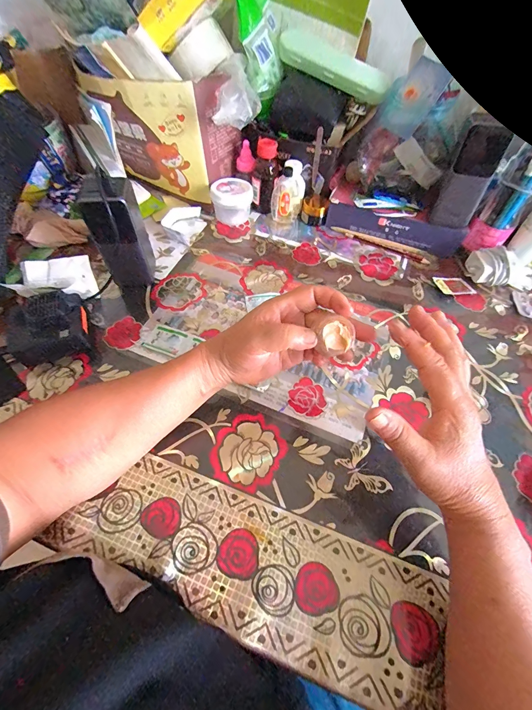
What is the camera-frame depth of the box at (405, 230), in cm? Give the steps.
Opposite edges: (325, 217), (461, 245)
Real size across the view ≈ 22.7 cm
Size in the image = √((461 − 325)² + (245 − 217)²) = 139 px
Focal length ≈ 310 px
Depth = focal length × real size / size in the image = 310 × 22.7 / 139 = 50.6 cm
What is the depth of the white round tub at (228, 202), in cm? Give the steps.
Opposite edges: (231, 177), (231, 227)
Real size across the view ≈ 8.4 cm
Size in the image = 227 − 177 = 50 px
Depth = focal length × real size / size in the image = 310 × 8.4 / 50 = 52.1 cm
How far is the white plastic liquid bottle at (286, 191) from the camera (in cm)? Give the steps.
Opposite edges: (294, 159), (282, 224)
Real size across the view ≈ 11.1 cm
Size in the image = √((294 − 282)² + (224 − 159)²) = 66 px
Depth = focal length × real size / size in the image = 310 × 11.1 / 66 = 52.1 cm
